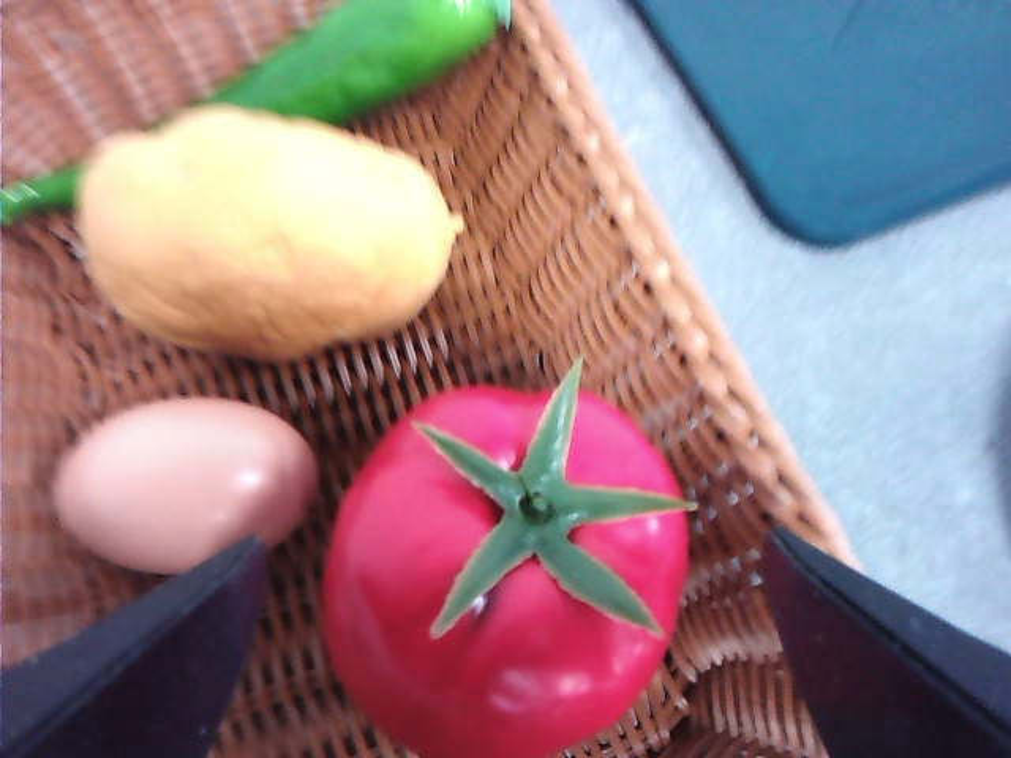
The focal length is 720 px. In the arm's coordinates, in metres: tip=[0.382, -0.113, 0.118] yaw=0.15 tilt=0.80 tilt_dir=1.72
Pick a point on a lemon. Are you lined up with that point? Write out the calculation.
Lemon: pixel (259, 237)
Going straight down, the gripper lands at: (523, 566)
Error right in the image ~ -0.064 m
Error up in the image ~ 0.080 m
Image right, in the arm's axes = (cos(yaw), sin(yaw)) = (cos(0.15), sin(0.15)) = (0.989, 0.149)
Image up, in the arm's axes = (-sin(yaw), cos(yaw)) = (-0.149, 0.989)
Move = error right * image right + error up * image up = -0.064 * (0.989, 0.149) + 0.080 * (-0.149, 0.989) = (-0.075, 0.070) m
Target = tip + move = (0.382, -0.113) + (-0.075, 0.070) = (0.307, -0.043) m
Distance to move = sqrt((-0.075)**2 + 0.070**2) = 0.103 m
Lined up (within 0.02 m)? 0.103 >= 0.02, so no
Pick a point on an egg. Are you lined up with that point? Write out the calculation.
Egg: pixel (180, 482)
Going straight down, the gripper lands at: (523, 566)
Error right in the image ~ -0.081 m
Error up in the image ~ 0.025 m
Image right, in the arm's axes = (cos(yaw), sin(yaw)) = (cos(0.15), sin(0.15)) = (0.989, 0.149)
Image up, in the arm's axes = (-sin(yaw), cos(yaw)) = (-0.149, 0.989)
Move = error right * image right + error up * image up = -0.081 * (0.989, 0.149) + 0.025 * (-0.149, 0.989) = (-0.084, 0.013) m
Target = tip + move = (0.382, -0.113) + (-0.084, 0.013) = (0.298, -0.100) m
Distance to move = sqrt((-0.084)**2 + 0.013**2) = 0.085 m
Lined up (within 0.02 m)? 0.085 >= 0.02, so no
